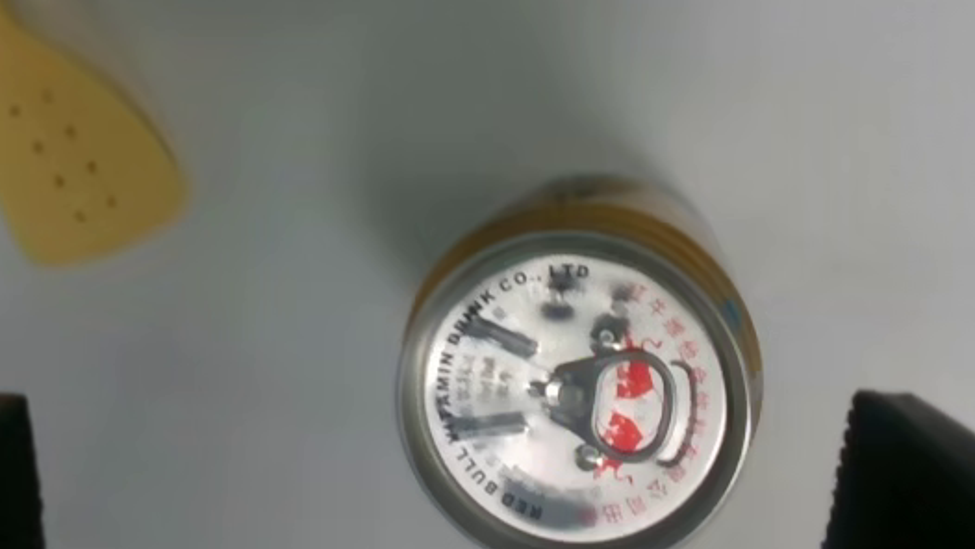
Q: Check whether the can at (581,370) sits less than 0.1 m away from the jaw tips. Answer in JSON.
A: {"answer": true}
